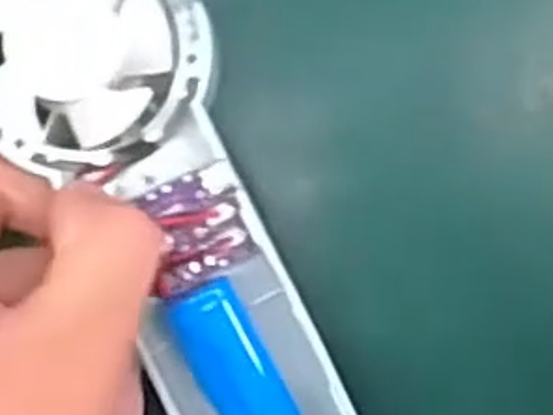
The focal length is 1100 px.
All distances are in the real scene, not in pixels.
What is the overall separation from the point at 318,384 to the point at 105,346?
0.203 ft

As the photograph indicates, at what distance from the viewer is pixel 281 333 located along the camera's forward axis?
0.917 feet

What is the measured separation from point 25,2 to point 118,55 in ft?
0.08

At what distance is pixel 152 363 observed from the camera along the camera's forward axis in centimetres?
27.9

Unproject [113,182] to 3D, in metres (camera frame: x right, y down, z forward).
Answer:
(-0.042, -0.006, 0.285)

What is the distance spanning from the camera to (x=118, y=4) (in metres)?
0.26

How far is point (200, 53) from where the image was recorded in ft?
0.90

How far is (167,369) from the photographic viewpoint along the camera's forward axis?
0.28 metres

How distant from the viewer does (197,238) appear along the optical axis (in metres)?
0.28

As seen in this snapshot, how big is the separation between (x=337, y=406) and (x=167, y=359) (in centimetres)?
4.5

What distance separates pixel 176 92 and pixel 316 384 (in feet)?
0.27

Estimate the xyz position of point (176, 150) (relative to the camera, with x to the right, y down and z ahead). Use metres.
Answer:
(-0.026, -0.015, 0.289)

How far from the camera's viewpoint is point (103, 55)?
26.2 cm

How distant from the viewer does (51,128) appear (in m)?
0.28

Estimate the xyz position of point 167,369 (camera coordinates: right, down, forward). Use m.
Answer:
(-0.028, 0.041, 0.280)

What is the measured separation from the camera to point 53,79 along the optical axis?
0.867 ft

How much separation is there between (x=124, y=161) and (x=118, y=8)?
42mm

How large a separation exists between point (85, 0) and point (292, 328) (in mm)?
94
